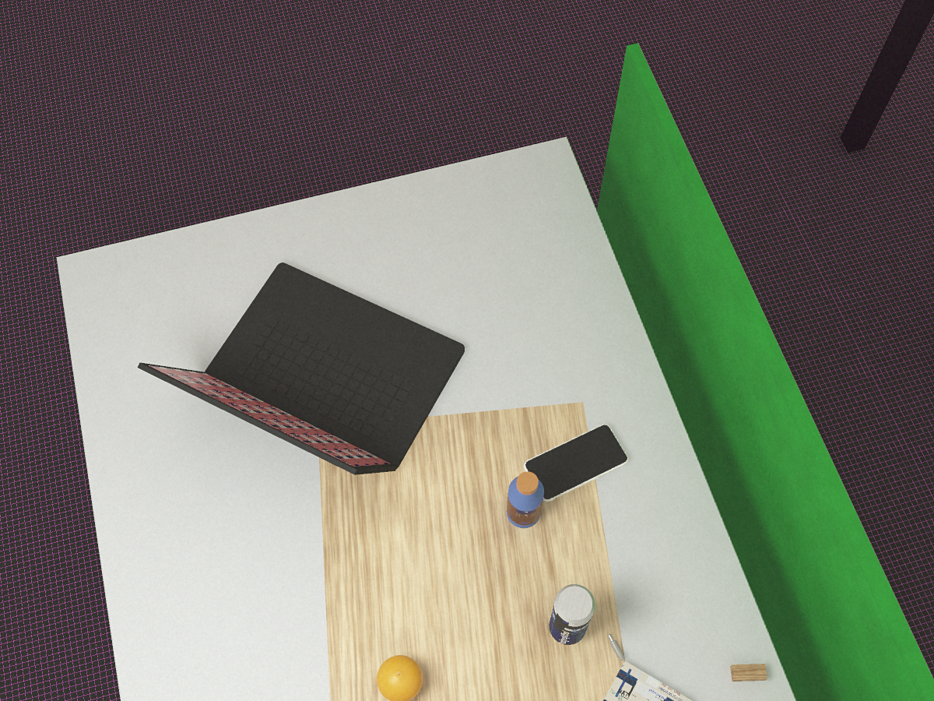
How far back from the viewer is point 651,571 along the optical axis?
5.368 ft

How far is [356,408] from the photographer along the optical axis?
5.705ft

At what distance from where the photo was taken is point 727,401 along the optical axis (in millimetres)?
1794

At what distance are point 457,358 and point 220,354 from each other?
1.228 ft

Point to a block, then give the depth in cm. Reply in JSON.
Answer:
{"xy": [748, 672], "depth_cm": 156.0}

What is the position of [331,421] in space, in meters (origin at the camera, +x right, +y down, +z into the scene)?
(-0.209, 0.109, 1.730)

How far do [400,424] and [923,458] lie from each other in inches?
52.32

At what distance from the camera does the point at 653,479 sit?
1.700 m

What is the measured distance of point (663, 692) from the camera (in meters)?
1.547

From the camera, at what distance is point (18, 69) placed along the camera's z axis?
295.9 centimetres

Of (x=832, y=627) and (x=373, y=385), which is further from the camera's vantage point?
(x=373, y=385)

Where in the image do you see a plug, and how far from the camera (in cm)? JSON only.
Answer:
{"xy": [616, 648], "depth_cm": 157.6}

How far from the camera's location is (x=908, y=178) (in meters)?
2.798

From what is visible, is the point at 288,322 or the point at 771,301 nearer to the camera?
the point at 288,322

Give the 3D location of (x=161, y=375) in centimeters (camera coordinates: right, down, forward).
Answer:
(-42.1, 3.4, 155.3)

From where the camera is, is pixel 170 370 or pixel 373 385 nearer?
pixel 170 370

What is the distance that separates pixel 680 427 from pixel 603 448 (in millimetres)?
128

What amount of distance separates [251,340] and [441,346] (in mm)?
303

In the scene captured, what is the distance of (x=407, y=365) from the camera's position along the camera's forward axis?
5.817ft
